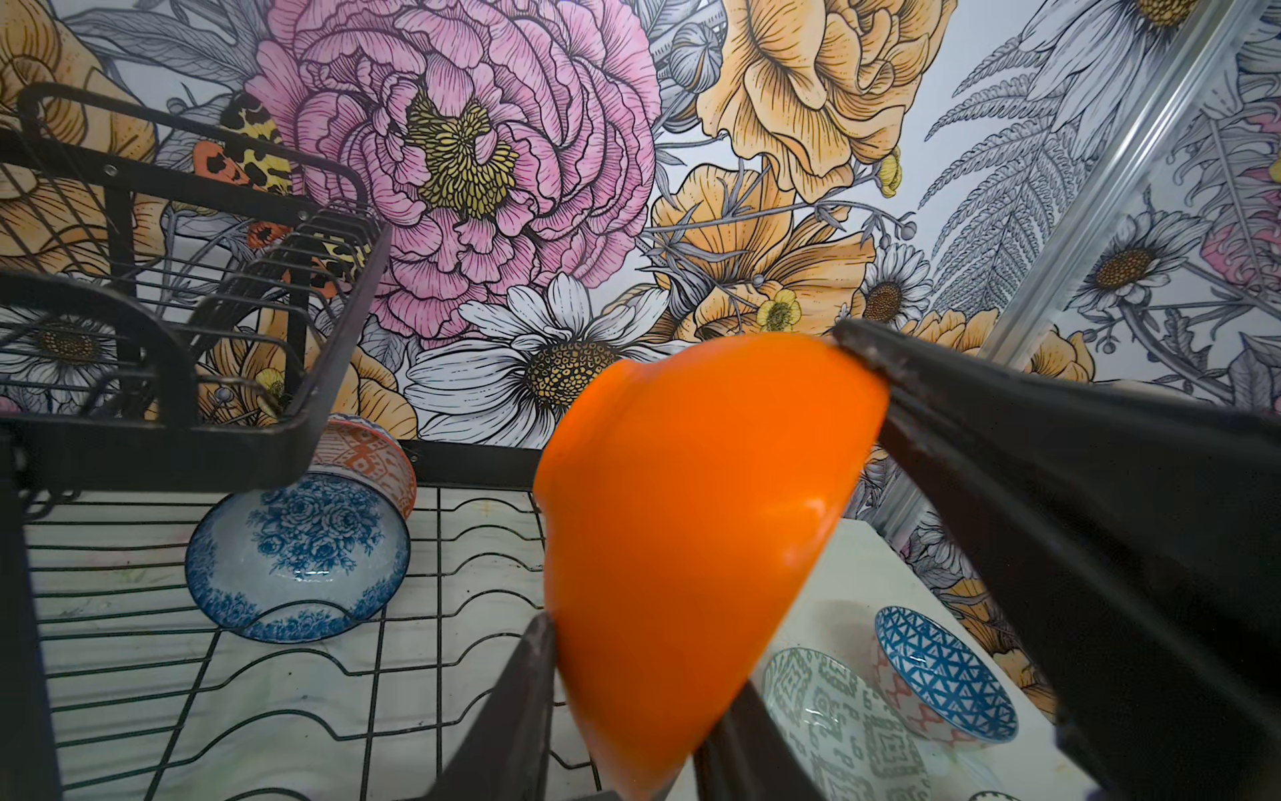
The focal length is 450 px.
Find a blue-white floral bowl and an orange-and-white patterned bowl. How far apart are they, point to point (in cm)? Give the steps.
Blue-white floral bowl: pixel (295, 555), depth ≈ 32.1 cm
Orange-and-white patterned bowl: pixel (357, 452), depth ≈ 31.2 cm
Gap in the image plane ≈ 8.6 cm
Depth gap = 32.1 − 31.2 = 0.9 cm
Total distance = √(gap in the image plane² + depth gap²) = √(8.6² + 0.9²) = 8.6 cm
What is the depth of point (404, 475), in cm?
33.8
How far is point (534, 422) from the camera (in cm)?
52.9
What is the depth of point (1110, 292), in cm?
54.4
